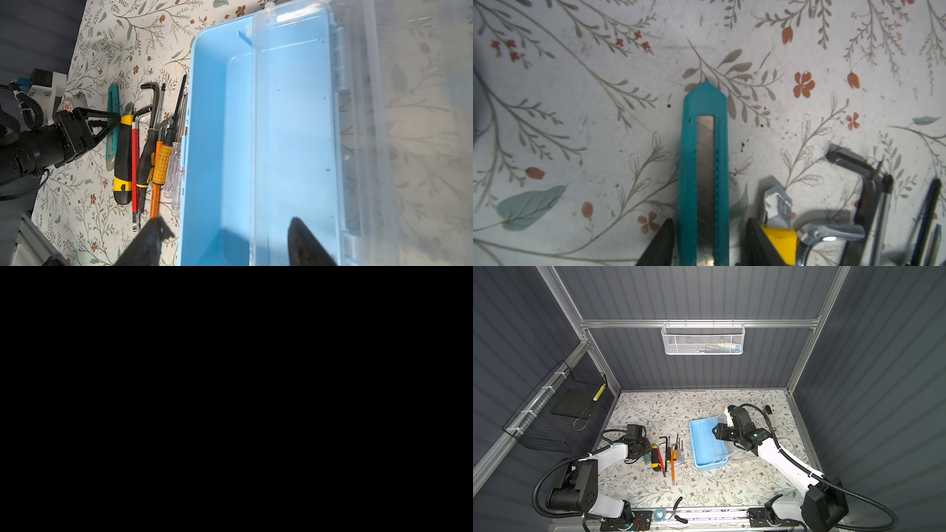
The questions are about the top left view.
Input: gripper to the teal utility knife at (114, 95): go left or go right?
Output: Left.
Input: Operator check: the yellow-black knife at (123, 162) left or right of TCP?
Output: Left.
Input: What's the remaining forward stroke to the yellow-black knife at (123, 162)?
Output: Approx. 24.8 cm.
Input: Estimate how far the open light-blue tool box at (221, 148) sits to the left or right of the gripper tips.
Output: Left: 0.3 cm.
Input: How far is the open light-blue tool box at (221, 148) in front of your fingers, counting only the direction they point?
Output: Approx. 17.4 cm.
